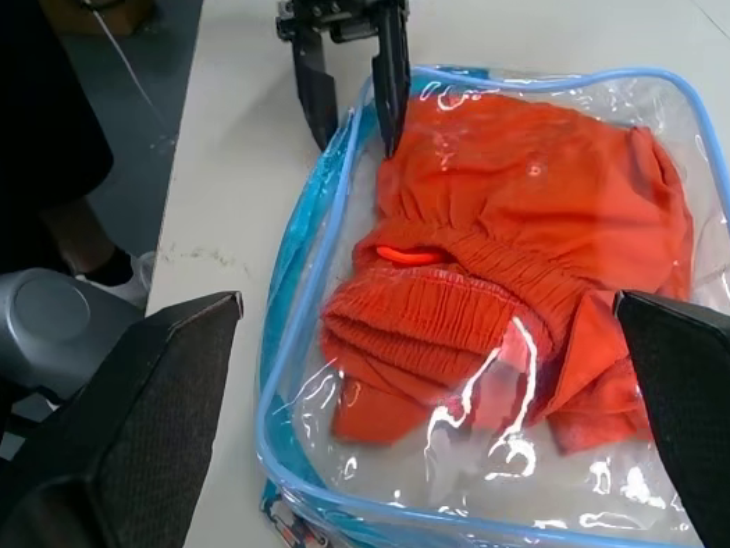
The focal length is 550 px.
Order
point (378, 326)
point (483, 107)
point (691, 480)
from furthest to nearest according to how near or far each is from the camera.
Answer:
1. point (483, 107)
2. point (378, 326)
3. point (691, 480)

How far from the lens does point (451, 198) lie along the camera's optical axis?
26.4 centimetres

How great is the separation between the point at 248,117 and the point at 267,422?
0.772ft

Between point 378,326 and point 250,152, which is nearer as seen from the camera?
point 378,326

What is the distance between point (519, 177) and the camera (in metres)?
0.264

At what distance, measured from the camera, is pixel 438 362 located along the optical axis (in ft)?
0.706

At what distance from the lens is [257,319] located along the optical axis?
27.4 cm

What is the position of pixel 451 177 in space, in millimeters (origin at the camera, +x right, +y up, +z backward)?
(43, 48, -270)

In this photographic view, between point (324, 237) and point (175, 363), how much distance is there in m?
0.191

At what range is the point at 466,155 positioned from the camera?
27.6 centimetres

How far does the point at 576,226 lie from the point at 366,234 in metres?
0.100

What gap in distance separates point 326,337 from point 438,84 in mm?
172

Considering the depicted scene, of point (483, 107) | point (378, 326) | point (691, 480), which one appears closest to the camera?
point (691, 480)

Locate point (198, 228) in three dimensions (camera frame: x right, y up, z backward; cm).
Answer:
(-9.5, 2.6, -31.5)

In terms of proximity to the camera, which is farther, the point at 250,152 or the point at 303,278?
the point at 250,152

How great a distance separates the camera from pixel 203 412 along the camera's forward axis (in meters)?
0.084

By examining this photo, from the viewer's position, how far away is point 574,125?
0.288 m

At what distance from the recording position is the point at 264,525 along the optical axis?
22.0cm

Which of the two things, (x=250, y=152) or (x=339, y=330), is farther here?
(x=250, y=152)

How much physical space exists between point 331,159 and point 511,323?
0.134 meters

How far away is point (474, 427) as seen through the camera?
218mm

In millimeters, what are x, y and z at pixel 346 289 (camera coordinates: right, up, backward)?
(-7, -6, -226)

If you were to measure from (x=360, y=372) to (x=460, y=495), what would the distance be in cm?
6.2
